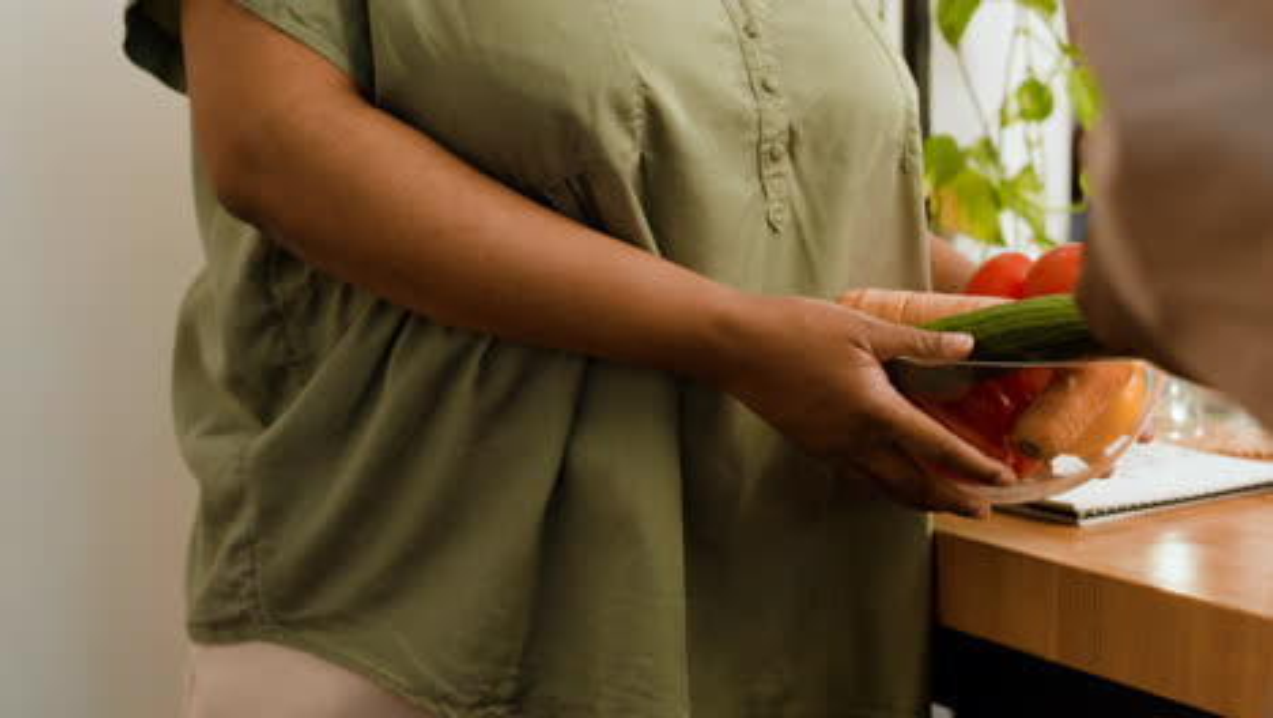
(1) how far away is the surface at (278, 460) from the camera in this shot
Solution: approximately 112.7 centimetres
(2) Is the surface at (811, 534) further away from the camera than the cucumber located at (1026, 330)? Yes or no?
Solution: yes
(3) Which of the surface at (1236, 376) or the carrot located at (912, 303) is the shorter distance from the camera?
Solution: the surface at (1236, 376)
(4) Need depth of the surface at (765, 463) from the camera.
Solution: approximately 117.7 centimetres
